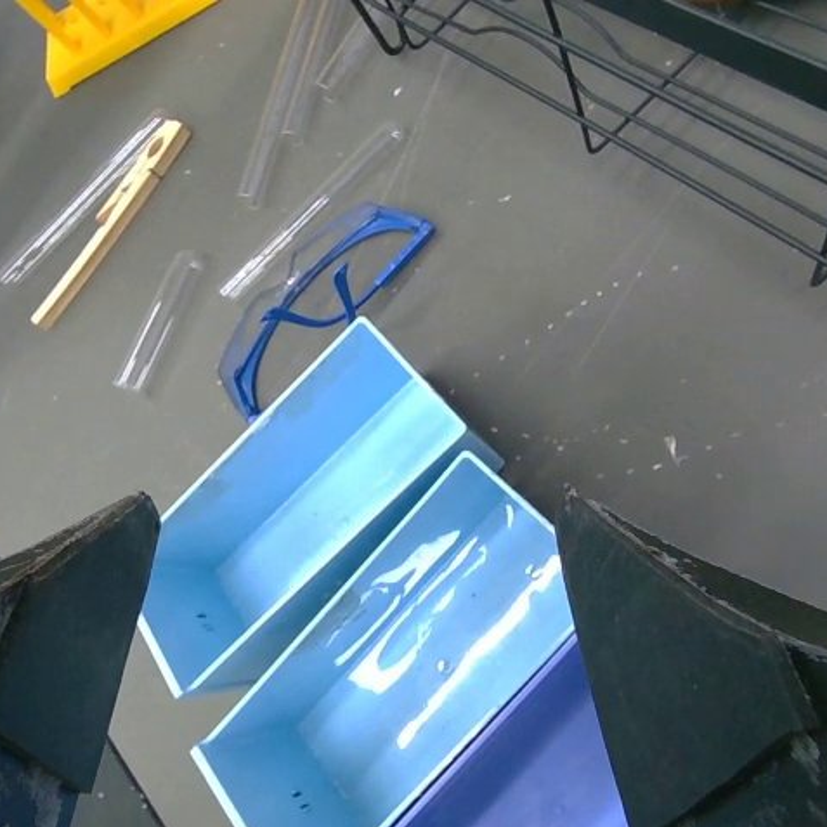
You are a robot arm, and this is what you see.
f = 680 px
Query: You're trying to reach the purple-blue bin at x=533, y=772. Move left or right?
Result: right
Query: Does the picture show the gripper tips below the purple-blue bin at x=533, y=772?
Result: no
